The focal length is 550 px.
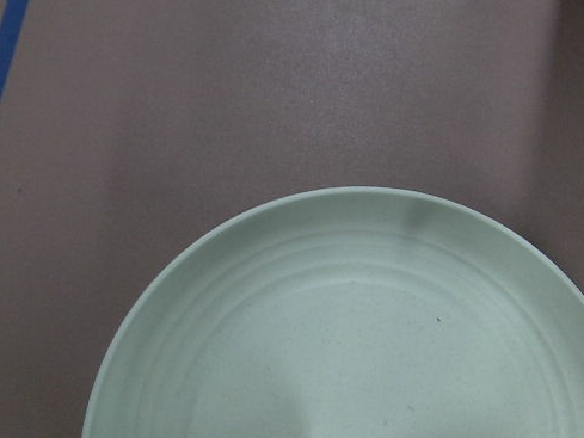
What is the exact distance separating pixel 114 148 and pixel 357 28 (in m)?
0.130

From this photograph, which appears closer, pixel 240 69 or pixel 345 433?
pixel 345 433

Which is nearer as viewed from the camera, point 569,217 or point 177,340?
point 177,340

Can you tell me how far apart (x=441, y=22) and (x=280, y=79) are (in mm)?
83

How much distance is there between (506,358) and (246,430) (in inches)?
4.71

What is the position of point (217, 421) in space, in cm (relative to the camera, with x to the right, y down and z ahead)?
(-3.2, 8.9, 23.8)

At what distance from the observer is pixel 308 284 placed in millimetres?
247

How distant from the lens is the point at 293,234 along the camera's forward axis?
24.1 centimetres

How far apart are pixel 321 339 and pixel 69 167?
0.141 metres

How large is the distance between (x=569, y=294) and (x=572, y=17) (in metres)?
0.137

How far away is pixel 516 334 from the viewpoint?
0.248 metres

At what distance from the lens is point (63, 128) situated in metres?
0.254

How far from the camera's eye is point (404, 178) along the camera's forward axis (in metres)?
0.262

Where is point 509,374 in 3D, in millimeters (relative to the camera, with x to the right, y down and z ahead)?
(96, 69, 249)

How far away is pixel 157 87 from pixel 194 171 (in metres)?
0.044

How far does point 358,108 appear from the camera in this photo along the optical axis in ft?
0.868

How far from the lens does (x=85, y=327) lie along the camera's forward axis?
246mm

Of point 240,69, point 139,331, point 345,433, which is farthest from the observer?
point 240,69

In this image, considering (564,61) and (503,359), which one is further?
(564,61)

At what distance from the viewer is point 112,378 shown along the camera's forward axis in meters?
0.219

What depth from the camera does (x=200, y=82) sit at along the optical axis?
261 mm

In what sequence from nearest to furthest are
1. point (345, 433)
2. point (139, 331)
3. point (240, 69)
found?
point (139, 331) < point (345, 433) < point (240, 69)

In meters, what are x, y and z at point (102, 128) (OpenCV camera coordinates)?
(-0.089, -0.043, 0.255)
